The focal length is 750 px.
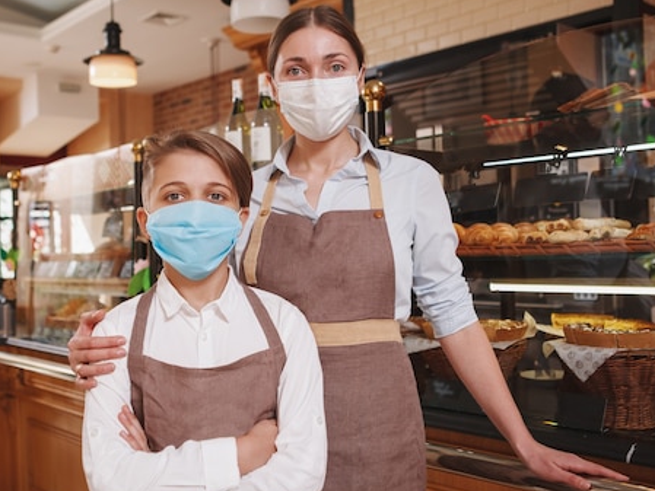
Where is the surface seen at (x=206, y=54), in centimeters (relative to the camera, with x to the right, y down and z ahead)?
(-133, -209, 821)

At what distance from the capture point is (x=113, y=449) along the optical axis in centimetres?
112

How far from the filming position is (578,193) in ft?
6.75

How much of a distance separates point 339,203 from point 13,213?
10.4ft

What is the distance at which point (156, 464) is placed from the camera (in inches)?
43.5

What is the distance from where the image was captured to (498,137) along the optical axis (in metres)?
2.26

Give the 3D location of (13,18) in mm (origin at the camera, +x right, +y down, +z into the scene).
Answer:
(-3120, -2265, 7369)

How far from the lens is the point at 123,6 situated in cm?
649

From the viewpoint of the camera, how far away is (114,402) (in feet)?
3.88

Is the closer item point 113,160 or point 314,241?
point 314,241

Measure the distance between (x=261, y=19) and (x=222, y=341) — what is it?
316 centimetres

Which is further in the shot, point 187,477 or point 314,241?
point 314,241

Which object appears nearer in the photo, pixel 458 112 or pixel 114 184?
pixel 114 184

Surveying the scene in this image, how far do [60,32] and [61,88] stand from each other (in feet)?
5.58

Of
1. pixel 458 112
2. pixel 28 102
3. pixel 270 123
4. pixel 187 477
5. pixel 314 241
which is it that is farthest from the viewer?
pixel 28 102

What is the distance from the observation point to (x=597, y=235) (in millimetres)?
1894

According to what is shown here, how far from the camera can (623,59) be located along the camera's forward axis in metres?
3.22

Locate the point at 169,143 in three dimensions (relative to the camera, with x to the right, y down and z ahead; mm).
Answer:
(-265, -172, 1255)

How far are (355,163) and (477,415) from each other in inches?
29.4

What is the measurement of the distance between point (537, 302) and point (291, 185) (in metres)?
0.83

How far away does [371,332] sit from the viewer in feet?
4.57

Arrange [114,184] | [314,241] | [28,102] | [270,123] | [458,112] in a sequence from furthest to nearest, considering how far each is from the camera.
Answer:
[28,102] → [458,112] → [114,184] → [270,123] → [314,241]

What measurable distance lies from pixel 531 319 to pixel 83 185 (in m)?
2.37
